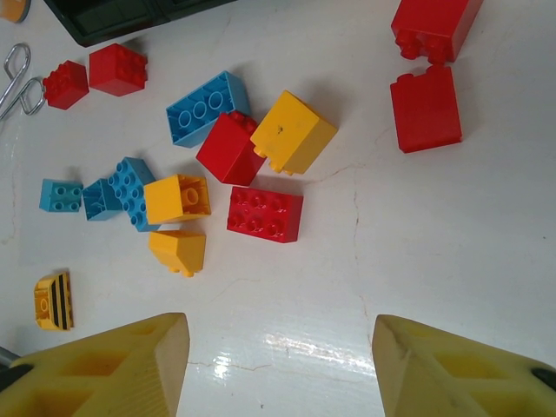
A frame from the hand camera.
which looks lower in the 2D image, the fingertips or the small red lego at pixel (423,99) The fingertips.
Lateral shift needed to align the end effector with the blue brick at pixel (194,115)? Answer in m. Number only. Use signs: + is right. -0.065
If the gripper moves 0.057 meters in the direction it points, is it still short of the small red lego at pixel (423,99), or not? Yes.
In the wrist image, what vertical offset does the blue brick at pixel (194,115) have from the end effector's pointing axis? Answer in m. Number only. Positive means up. 0.020
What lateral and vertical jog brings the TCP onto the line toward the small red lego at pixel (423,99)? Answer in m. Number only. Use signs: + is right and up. 0.077, 0.043
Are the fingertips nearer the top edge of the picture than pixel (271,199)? No.
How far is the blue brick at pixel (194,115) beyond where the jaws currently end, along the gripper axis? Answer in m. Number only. 0.192
